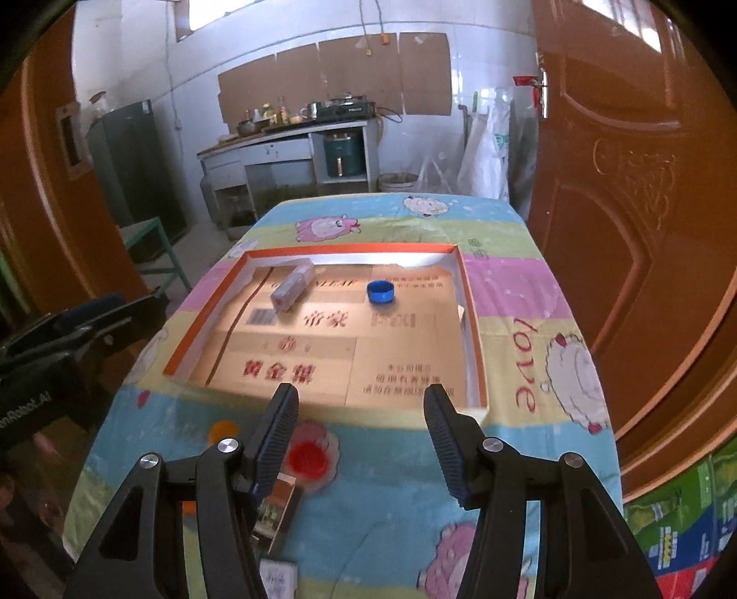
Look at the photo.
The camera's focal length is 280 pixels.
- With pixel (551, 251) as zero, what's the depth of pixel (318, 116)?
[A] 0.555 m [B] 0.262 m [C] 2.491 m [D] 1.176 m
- [A]
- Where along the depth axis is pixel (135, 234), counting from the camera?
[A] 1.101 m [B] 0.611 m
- [A]
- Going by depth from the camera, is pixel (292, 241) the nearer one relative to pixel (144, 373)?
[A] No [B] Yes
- [A]
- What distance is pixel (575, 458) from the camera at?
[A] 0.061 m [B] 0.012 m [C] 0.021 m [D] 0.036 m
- [A]
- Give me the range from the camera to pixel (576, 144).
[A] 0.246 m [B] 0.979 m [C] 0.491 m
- [C]
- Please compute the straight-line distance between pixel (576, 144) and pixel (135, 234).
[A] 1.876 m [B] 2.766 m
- [A]
